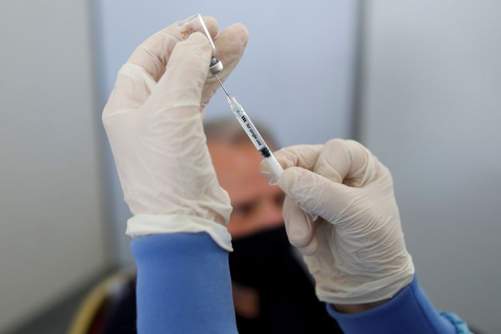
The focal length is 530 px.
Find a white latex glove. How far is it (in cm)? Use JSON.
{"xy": [170, 132], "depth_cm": 29.6}
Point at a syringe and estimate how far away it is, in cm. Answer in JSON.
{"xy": [253, 133], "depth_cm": 34.2}
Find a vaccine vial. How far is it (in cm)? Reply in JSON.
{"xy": [200, 27], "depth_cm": 33.9}
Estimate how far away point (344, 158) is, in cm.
35.6
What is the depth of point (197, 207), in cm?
30.4
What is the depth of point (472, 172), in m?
0.51
